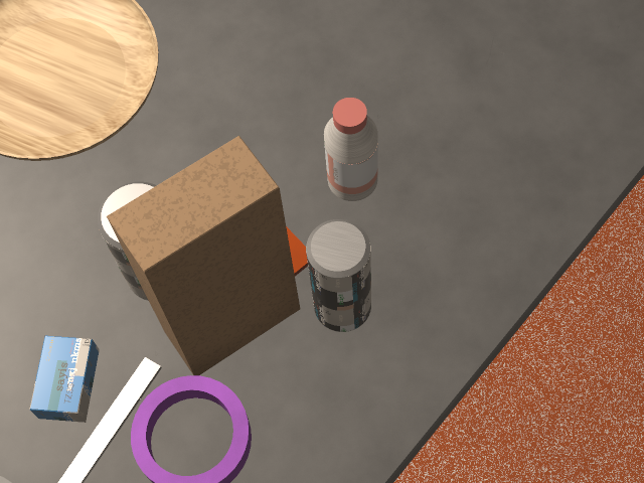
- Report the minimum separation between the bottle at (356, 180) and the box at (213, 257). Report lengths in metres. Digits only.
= 0.10
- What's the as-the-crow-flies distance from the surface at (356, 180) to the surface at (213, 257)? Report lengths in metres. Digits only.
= 0.24
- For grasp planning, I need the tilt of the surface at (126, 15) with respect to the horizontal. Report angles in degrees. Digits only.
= 29
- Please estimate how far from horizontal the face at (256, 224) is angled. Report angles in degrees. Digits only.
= 90
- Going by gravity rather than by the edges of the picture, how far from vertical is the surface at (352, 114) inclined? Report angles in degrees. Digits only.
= 90
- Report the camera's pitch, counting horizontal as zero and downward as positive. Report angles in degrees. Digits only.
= 65
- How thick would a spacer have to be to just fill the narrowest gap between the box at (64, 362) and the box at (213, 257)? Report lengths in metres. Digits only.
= 0.06
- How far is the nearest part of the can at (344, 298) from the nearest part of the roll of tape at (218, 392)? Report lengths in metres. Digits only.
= 0.10
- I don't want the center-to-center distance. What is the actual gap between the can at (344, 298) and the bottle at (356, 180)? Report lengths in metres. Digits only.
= 0.08
